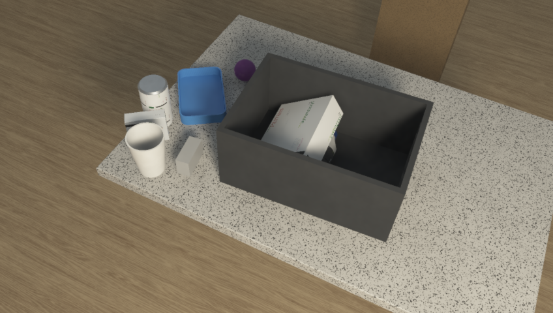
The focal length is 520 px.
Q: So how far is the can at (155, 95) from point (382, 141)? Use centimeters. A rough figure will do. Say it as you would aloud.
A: Fifty-three centimetres
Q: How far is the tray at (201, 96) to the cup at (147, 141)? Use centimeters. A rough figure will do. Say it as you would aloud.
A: Twenty-three centimetres
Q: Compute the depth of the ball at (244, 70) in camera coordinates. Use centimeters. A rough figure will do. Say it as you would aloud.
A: One hundred thirty-two centimetres
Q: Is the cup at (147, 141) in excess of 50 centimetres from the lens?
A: Yes
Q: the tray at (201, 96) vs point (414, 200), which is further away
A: The tray at (201, 96)
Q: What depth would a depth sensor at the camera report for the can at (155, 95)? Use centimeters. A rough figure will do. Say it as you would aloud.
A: One hundred fifteen centimetres
